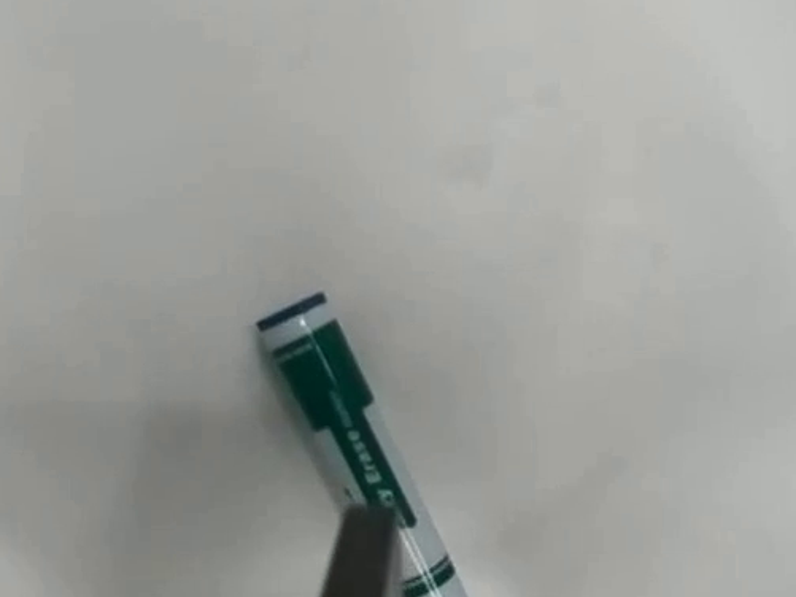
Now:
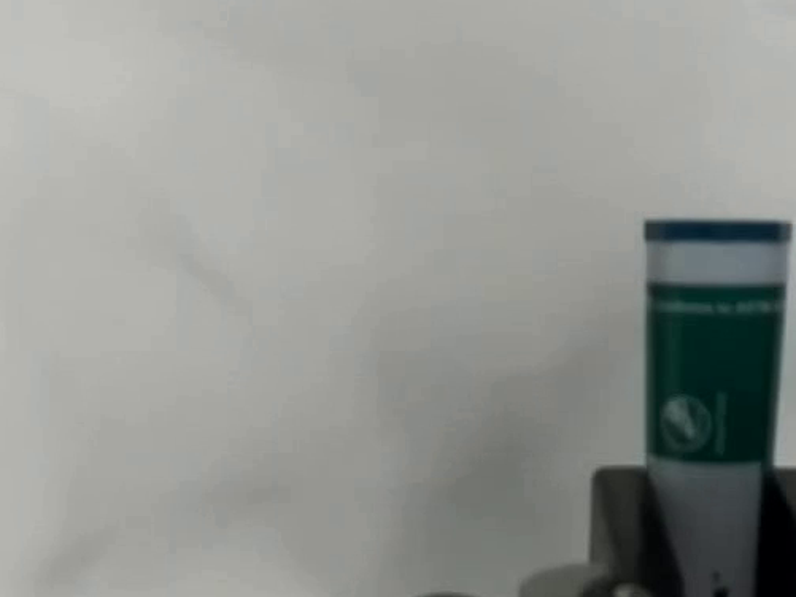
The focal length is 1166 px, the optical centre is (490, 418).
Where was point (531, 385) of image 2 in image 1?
[153, 505]
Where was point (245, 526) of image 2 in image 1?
out of view
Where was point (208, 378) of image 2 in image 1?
out of view
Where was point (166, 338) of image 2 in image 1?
out of view
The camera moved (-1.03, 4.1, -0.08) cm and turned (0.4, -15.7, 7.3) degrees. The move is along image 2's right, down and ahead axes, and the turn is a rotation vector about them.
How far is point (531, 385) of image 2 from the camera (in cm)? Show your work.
In image 1: (153, 505)
Lens distortion: small
Corrected for the turn = (153, 505) rotated by (-0.4, 15.7, -7.3) degrees = (494, 530)
Shift in y = 530 - 385 = 145 px
Pixels from centre = 530 - 418 = 112 px
Depth = (focal length * move down - pixels from centre * move ahead) / shift = (1166 * 4.1 - 112 * (-0.08)) / 145 = (4780.6 - (-8.96)) / 145 = 4789.56 / 145 = 33.0 cm
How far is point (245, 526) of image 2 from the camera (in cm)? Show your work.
In image 1: out of view, so can't triangulate
Depth ≈ 34.4 cm
